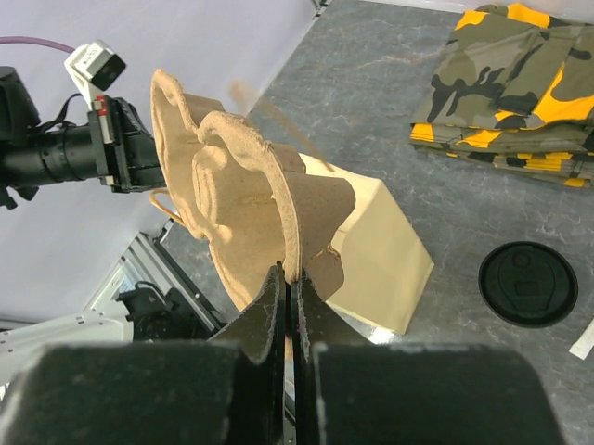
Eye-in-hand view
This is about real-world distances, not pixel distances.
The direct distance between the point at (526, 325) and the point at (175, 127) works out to 37.9 cm.
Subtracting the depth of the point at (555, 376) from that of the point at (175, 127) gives -14.3 cm.
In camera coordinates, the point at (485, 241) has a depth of 49.5 cm.
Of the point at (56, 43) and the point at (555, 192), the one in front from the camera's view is the point at (555, 192).
